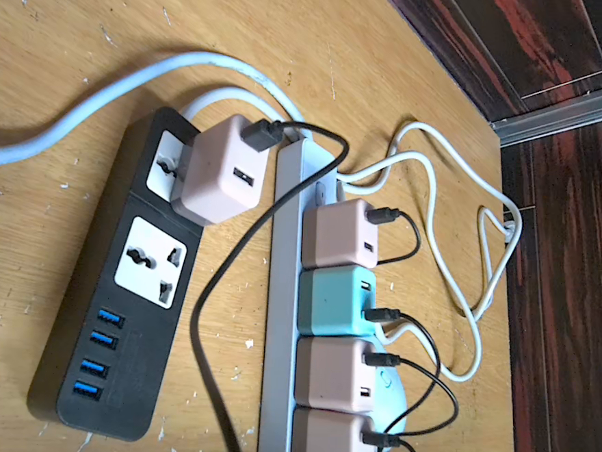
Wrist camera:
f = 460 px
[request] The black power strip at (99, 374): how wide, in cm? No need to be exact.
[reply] 5 centimeters
